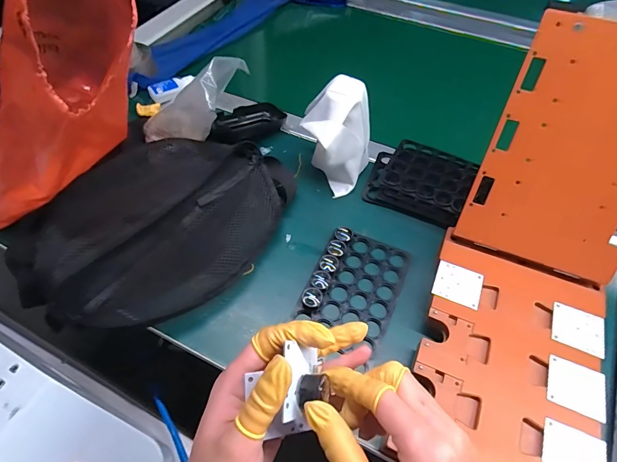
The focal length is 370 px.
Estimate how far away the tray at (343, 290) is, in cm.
42.1
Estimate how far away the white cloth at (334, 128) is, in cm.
48.8
